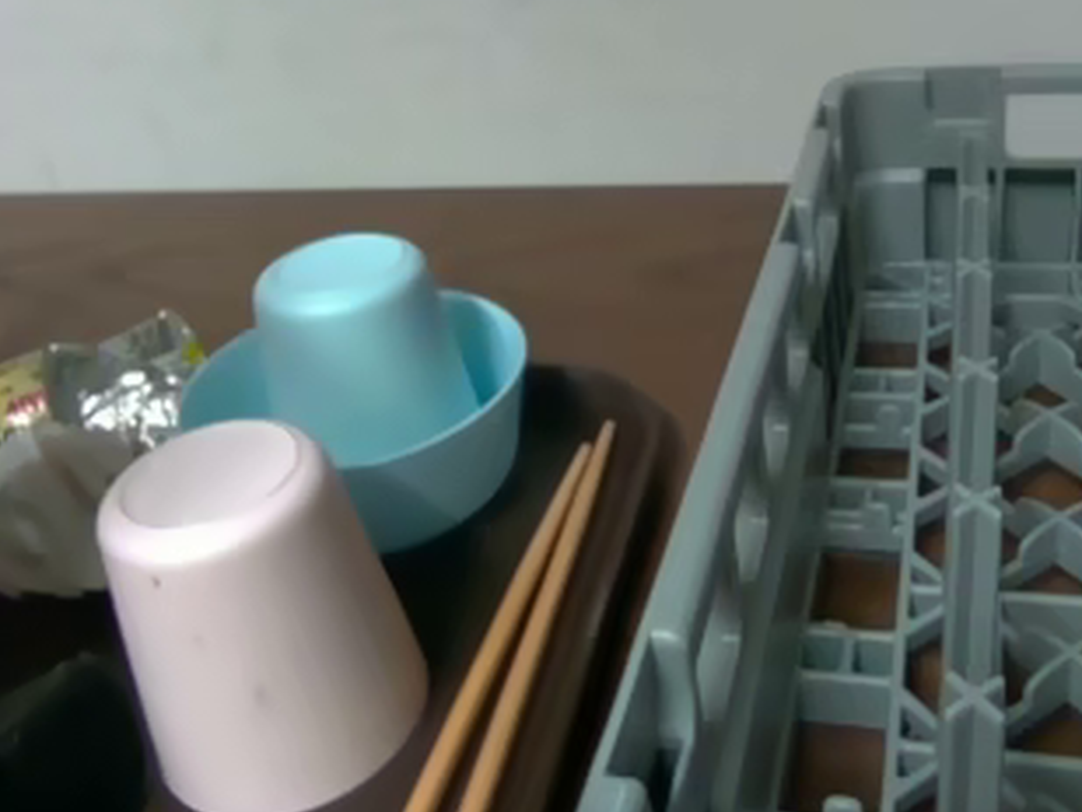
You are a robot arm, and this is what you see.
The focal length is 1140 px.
Q: Looking at this picture, how long is the white cup at <260, 621>? (Unit: inches) No need to be exact.
A: ~4 inches.
